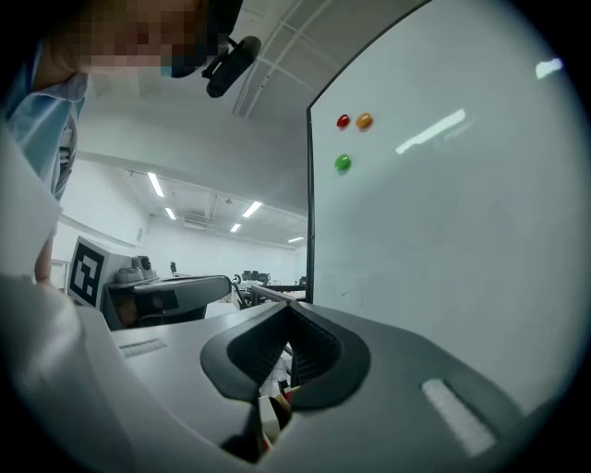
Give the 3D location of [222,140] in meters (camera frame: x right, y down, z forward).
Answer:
(-0.993, -1.269, 1.561)

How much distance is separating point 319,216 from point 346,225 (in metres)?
0.070

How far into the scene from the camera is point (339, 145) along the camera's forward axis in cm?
23.1

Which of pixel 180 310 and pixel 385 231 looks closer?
pixel 180 310

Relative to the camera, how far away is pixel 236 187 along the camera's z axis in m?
1.663

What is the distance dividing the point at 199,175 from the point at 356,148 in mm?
1784

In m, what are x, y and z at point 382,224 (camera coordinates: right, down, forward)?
(0.101, -0.012, 0.146)

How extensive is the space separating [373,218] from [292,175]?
7.165 feet

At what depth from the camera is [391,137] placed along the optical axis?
0.458ft

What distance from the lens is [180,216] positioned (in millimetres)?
4390

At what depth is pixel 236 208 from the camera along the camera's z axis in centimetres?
457.1

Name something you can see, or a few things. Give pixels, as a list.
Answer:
- whiteboard (461, 240)

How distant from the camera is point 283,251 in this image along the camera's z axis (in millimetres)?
5717

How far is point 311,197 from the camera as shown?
285 millimetres

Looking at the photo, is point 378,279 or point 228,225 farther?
point 228,225

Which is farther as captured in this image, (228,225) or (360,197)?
(228,225)

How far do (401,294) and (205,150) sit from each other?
83.54 inches

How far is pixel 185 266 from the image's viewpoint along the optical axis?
4151mm
